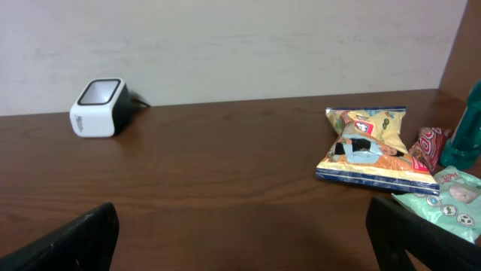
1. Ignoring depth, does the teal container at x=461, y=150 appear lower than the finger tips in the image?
no
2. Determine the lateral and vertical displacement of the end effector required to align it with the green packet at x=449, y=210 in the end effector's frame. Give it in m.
right 0.230 m and down 0.114 m
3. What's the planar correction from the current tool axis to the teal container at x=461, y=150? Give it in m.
right 0.317 m and down 0.093 m
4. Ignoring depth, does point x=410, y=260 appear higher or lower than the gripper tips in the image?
lower
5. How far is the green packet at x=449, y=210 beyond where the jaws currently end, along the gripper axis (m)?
roughly 0.135 m
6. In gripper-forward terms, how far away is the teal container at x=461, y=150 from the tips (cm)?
roughly 23.4 cm
